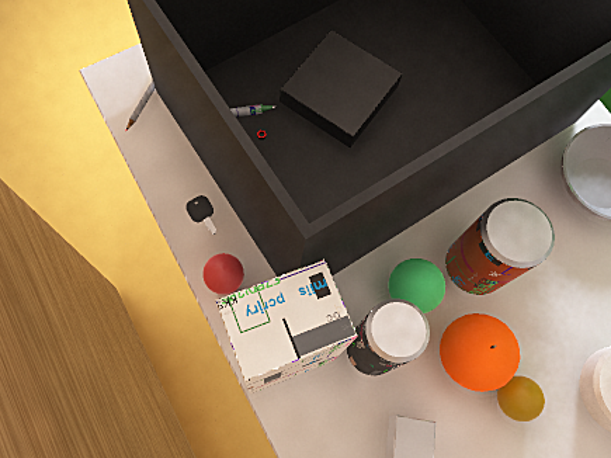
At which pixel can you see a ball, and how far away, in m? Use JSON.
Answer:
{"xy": [417, 284], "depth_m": 0.596}

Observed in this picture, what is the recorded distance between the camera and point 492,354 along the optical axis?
1.861ft

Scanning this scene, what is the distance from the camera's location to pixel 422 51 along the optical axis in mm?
744

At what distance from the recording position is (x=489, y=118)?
0.471m

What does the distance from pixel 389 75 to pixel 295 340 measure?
371 millimetres

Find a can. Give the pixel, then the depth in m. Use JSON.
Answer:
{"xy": [500, 246], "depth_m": 0.543}

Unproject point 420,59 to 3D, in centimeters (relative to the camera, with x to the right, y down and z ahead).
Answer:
(14.0, -20.7, 74.0)

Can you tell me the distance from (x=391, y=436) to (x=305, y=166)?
0.979 ft

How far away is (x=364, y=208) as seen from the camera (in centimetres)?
45.7

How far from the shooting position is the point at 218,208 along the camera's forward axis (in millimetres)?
667

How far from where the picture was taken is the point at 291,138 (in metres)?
0.696

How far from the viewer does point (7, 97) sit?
1.661 meters

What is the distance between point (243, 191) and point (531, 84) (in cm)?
40.4

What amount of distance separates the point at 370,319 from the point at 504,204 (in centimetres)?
16.8

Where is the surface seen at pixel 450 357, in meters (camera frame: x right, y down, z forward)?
(0.137, 0.122, 0.583)

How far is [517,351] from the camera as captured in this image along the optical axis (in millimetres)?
581
